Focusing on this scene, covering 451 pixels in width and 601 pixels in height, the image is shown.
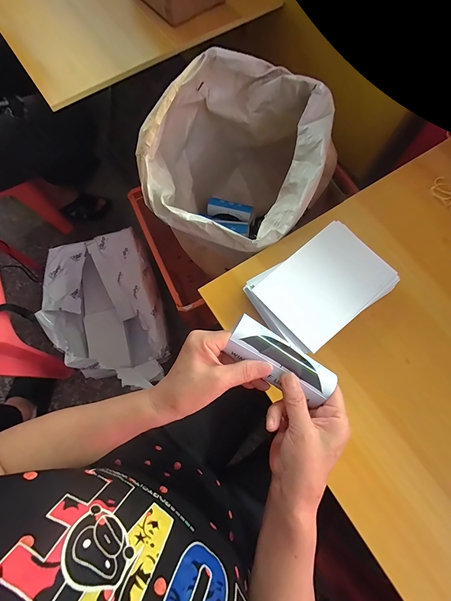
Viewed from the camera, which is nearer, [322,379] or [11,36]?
[322,379]

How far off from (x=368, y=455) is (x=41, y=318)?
85.0cm

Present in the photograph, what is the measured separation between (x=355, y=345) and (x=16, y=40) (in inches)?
44.06

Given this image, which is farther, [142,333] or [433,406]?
[142,333]

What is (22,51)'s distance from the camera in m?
0.75

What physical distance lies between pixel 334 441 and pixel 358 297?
0.699 feet

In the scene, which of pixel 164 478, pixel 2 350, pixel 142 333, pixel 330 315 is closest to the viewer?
pixel 164 478

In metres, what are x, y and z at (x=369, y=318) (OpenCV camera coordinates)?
(0.214, 0.027, 0.424)

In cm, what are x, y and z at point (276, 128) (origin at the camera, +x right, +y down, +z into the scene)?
(11.5, -39.2, 64.7)

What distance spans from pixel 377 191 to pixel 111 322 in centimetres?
81.1

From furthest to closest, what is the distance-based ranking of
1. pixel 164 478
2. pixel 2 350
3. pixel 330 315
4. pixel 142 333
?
1. pixel 142 333
2. pixel 2 350
3. pixel 330 315
4. pixel 164 478

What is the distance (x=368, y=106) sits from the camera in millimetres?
903

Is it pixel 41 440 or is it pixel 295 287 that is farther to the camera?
pixel 295 287

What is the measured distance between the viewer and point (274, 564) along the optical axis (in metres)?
0.27

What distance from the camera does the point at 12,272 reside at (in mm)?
1083

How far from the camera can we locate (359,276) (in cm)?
41.8

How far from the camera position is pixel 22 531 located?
18.8cm

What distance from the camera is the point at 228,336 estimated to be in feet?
0.95

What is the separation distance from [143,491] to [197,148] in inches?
28.95

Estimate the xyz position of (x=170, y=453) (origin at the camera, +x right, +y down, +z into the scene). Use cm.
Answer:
(-7.9, 22.0, 40.8)

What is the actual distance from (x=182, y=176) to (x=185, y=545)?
2.257 ft

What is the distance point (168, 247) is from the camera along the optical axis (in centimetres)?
105.9

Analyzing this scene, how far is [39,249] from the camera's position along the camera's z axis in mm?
1111
